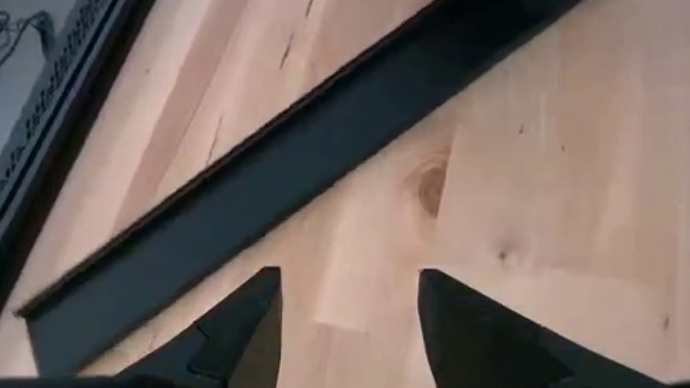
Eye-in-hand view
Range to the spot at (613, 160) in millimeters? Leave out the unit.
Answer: 205
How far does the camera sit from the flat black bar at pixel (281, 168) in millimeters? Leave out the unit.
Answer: 245
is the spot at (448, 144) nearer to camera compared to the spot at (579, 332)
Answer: No.
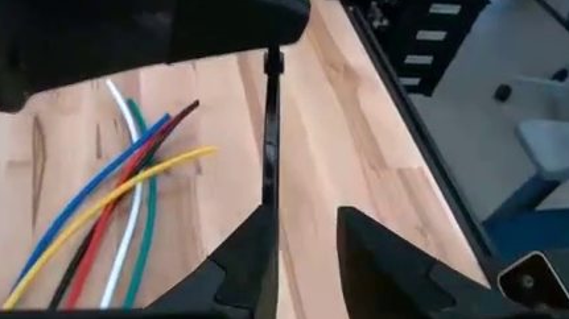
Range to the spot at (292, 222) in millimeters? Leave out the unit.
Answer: 293
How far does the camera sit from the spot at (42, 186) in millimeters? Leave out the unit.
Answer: 276
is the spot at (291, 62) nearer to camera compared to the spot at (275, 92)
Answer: No.
